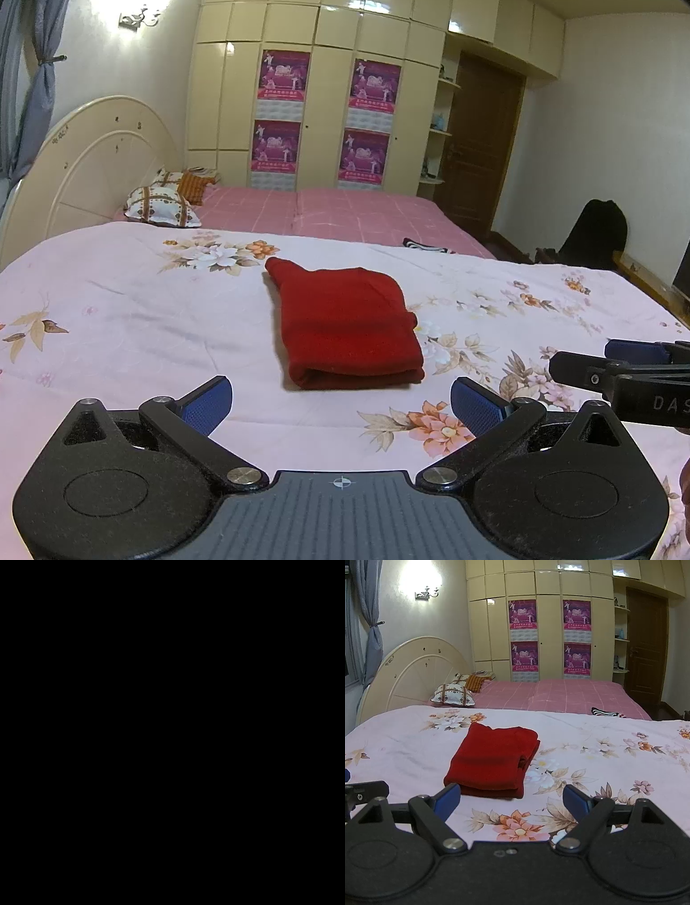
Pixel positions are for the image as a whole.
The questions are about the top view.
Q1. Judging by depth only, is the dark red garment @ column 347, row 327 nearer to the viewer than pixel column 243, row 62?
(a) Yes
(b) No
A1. a

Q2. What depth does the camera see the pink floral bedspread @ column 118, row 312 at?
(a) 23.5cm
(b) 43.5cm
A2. b

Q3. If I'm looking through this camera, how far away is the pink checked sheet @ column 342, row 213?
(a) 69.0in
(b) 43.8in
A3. a

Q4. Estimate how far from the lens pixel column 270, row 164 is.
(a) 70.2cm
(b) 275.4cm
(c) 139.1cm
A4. b

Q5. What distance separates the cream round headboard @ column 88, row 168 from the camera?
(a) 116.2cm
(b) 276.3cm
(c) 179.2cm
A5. a

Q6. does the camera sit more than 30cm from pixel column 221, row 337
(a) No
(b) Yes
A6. b

